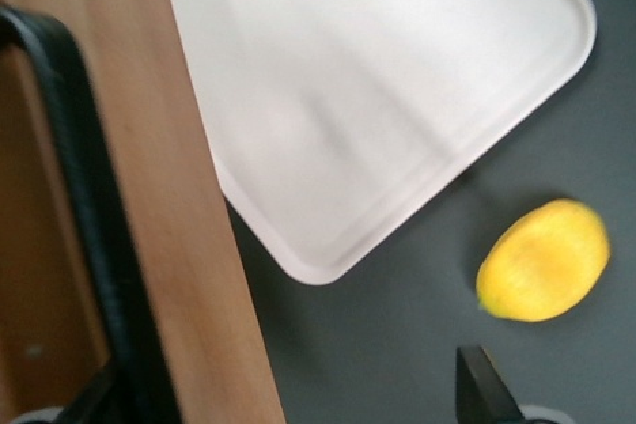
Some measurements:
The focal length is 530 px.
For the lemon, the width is 0.055 metres.
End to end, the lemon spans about 0.084 metres.
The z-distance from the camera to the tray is 0.355 metres.
